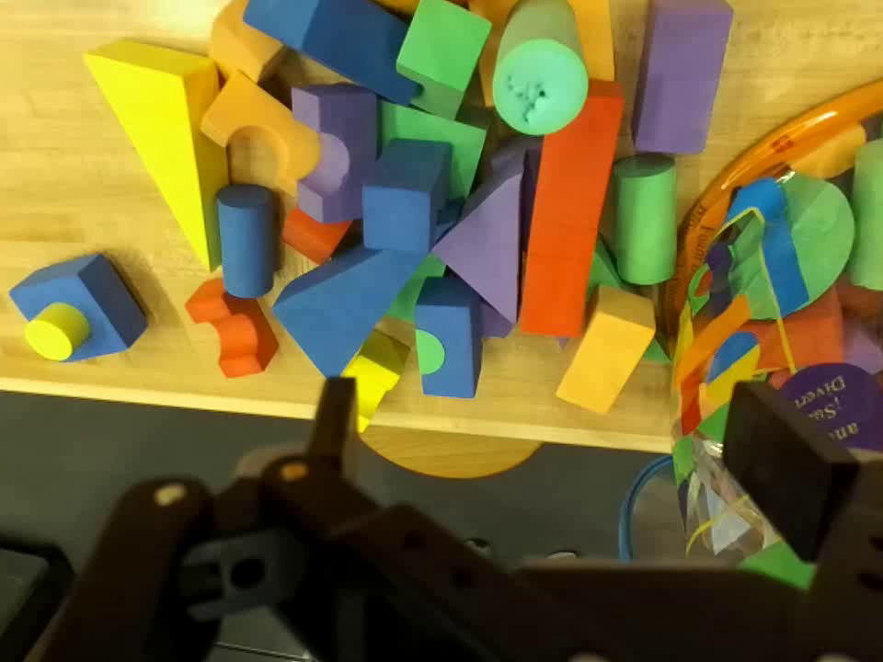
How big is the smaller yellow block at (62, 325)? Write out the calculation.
Real span ~ 4.9 cm
Edge pixels: (36, 352), (79, 309)
Apparent span = sqrt((79 - 36)**2 + (352 - 309)**2) = 61 px
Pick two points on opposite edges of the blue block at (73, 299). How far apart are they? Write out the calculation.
Real span ~ 8.2 cm
Edge pixels: (51, 266), (109, 353)
Apparent span = sqrt((109 - 51)**2 + (353 - 266)**2) = 105 px
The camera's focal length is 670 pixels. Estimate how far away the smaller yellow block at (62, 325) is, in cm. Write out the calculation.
Depth = focal length * real span / apparent span = 670 * 4.9 / 61 = 53.8 cm
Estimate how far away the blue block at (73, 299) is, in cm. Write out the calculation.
Depth = focal length * real span / apparent span = 670 * 8.2 / 105 = 52.3 cm
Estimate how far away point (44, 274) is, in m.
0.546
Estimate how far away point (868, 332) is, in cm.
39.1
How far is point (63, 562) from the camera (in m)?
2.775
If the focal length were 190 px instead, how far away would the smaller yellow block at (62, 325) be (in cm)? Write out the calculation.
Depth = focal length * real span / apparent span = 190 * 4.9 / 61 = 15.3 cm
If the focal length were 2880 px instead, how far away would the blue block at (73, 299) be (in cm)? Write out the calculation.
Depth = focal length * real span / apparent span = 2880 * 8.2 / 105 = 224.9 cm
